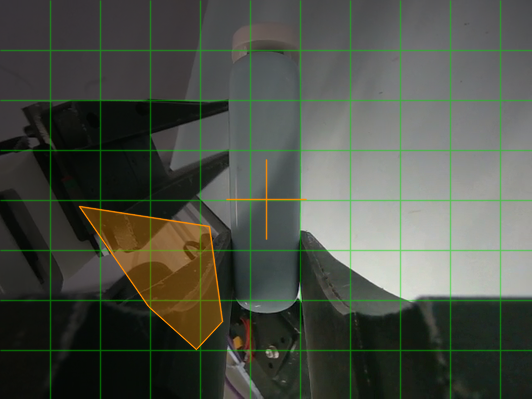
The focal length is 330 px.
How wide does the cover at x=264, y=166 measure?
Maybe 2.7 cm.
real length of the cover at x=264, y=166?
It's about 11.5 cm long.
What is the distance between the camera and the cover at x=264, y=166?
Approximately 12.5 cm.
